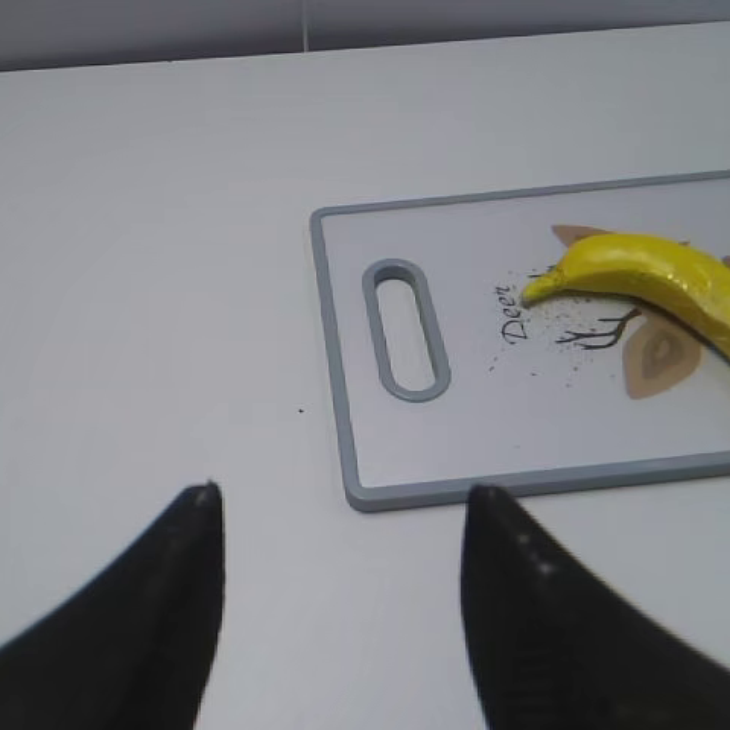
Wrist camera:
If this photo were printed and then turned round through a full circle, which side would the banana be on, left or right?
right

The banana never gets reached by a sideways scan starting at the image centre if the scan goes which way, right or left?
left

